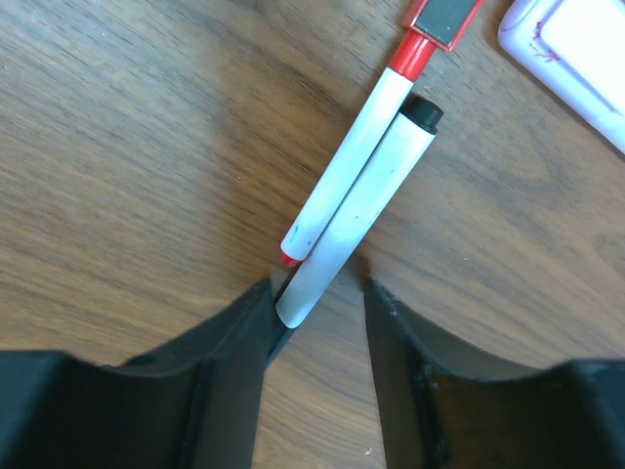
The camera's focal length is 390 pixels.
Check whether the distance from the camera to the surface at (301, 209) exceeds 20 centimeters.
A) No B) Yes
A
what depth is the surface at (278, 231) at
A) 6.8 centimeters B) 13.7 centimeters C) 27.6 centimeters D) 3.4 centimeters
B
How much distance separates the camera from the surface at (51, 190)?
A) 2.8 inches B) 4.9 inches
B
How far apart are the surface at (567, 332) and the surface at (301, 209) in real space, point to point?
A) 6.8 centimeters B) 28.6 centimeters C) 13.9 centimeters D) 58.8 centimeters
C
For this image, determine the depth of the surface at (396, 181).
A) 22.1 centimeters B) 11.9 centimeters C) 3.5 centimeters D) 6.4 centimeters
B
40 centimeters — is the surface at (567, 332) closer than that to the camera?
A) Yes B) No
A
